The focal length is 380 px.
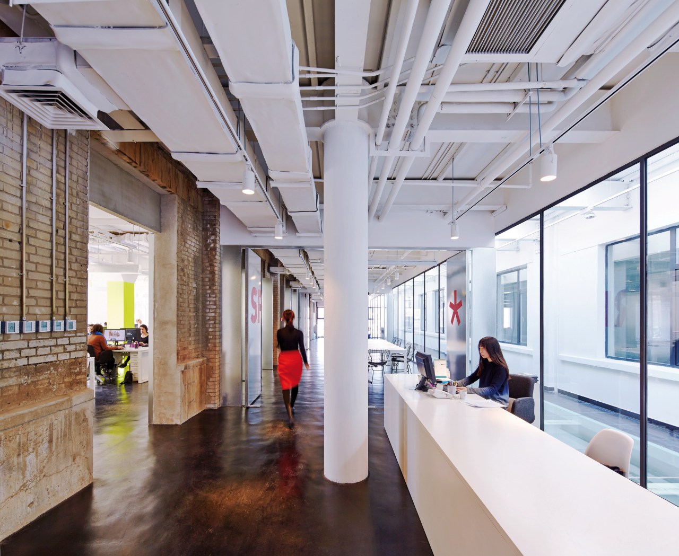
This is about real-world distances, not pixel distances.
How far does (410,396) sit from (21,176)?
4098 mm

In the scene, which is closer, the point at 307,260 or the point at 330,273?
the point at 330,273

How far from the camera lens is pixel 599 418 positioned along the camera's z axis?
445 centimetres

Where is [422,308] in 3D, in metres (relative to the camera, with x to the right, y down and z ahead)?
(2.89, 1.07, 13.23)

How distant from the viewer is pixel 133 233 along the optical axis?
995 centimetres

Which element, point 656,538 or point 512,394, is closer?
point 656,538

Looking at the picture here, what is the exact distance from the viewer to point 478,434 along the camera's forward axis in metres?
2.72

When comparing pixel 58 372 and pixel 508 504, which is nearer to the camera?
pixel 508 504

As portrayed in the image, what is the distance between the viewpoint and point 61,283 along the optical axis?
11.8 ft

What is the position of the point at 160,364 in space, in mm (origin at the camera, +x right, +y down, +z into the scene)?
(-2714, 1323, 5781)

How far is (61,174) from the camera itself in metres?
3.64

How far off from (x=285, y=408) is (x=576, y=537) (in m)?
5.82

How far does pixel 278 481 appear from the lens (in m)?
3.85

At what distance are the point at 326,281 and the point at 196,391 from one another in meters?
3.85

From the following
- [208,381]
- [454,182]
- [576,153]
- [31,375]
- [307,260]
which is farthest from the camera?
[307,260]

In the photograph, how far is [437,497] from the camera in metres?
2.53

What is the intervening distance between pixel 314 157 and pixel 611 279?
405cm

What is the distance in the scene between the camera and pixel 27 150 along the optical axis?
3268 millimetres

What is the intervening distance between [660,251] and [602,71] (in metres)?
1.76

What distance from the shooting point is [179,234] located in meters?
5.98

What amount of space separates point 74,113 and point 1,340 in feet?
6.16

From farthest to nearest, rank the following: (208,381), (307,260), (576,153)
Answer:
(307,260) > (208,381) > (576,153)

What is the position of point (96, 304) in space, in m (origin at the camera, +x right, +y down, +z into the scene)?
(-8.84, 0.96, 13.82)
